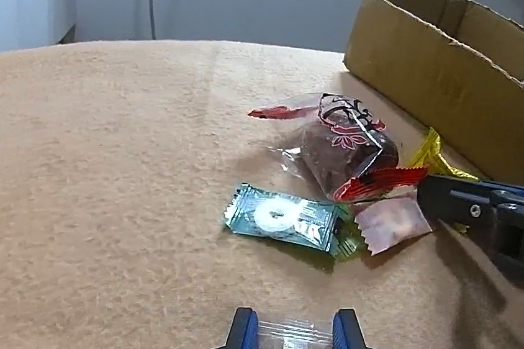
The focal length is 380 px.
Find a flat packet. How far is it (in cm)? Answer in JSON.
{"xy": [281, 218], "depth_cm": 14.8}
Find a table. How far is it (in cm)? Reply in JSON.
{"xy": [23, 212], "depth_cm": 13.1}
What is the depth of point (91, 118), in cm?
17.5
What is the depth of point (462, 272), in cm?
15.7
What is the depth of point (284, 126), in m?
0.20
